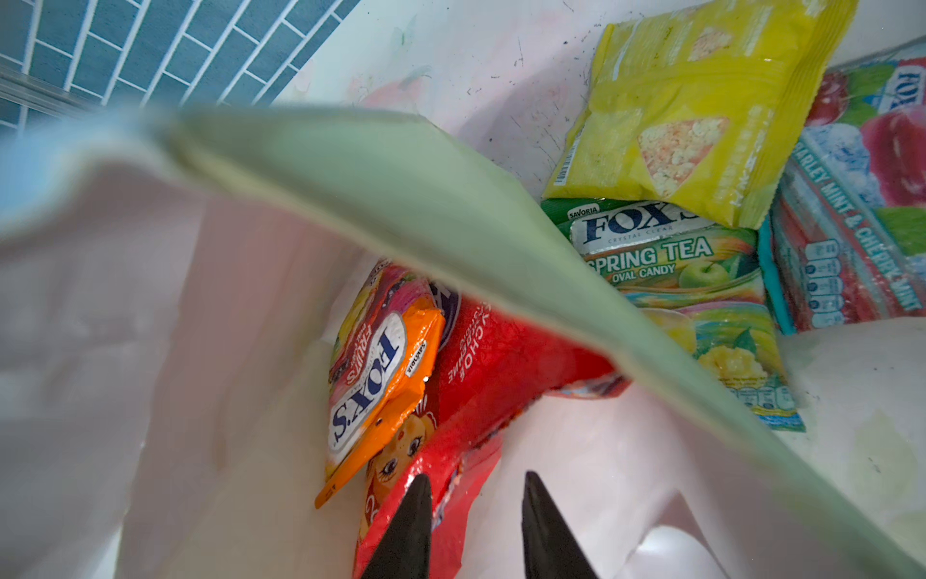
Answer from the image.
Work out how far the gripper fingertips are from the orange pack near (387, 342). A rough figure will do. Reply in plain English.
The distance separating the orange pack near (387, 342) from the fingertips is 11 centimetres.

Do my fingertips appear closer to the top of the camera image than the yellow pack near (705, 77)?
No.

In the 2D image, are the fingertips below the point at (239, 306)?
Yes.

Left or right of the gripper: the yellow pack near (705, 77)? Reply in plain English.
The yellow pack near (705, 77) is positioned to the gripper's right.

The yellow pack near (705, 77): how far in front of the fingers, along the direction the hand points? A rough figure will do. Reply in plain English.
Looking down the gripper's axis, the fingertips are behind the yellow pack near (705, 77) by 15 centimetres.

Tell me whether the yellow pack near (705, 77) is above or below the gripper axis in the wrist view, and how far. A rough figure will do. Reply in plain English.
Viewed through the wrist-mounted camera, the yellow pack near (705, 77) is displaced vertically from the gripper's boresight by 11 centimetres up.

